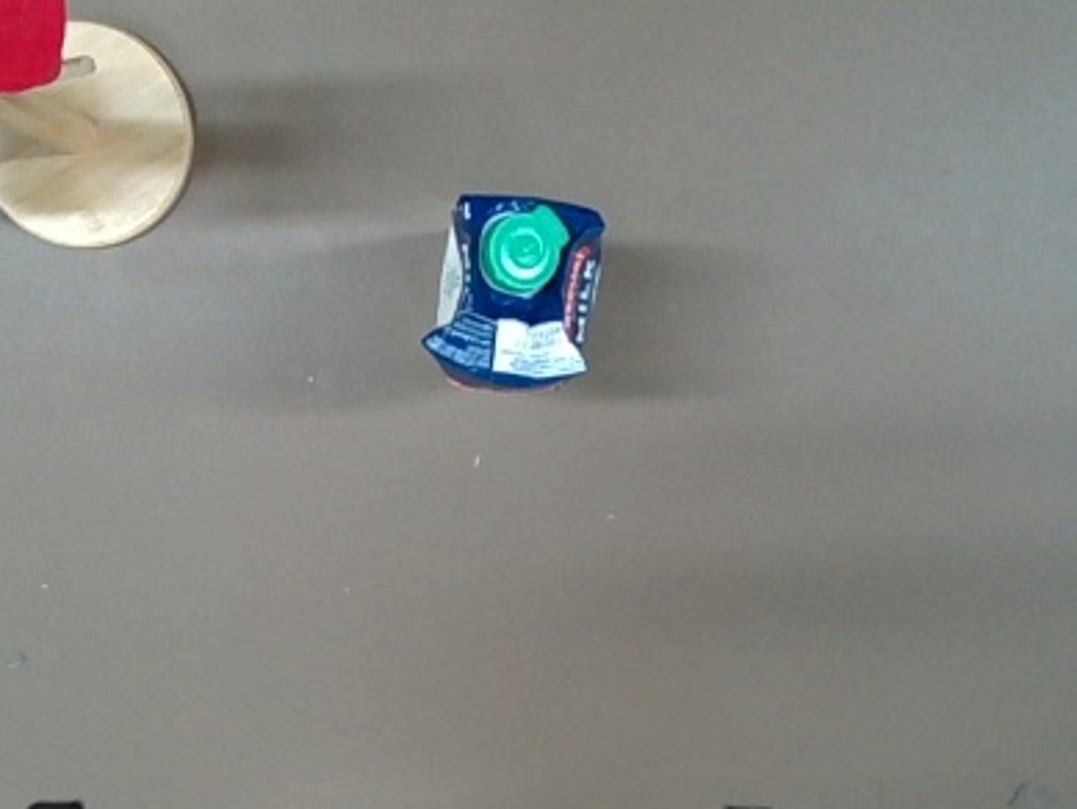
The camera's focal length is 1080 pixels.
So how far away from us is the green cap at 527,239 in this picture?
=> 429mm
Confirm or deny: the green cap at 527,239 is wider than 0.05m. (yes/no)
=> no
